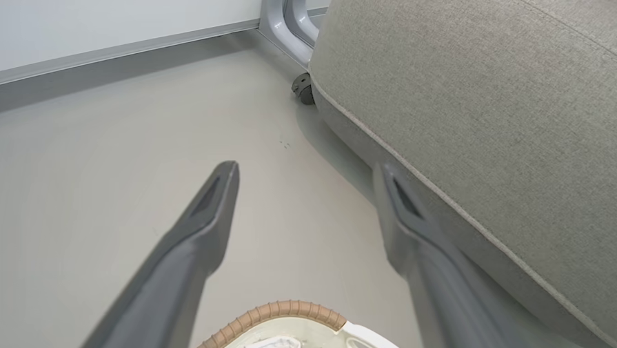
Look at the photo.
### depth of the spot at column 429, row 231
3.1 in

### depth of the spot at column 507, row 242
15.0 in

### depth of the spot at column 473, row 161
14.4 in

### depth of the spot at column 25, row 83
19.6 in

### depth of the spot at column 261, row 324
9.6 in

